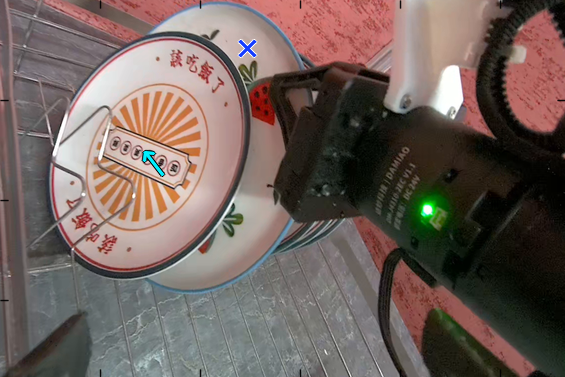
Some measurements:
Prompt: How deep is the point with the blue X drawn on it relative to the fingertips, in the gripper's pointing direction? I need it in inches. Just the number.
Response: 8.1

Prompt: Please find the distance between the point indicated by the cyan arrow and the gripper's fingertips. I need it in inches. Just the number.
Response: 7.6

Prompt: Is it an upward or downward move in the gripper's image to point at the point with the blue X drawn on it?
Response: up

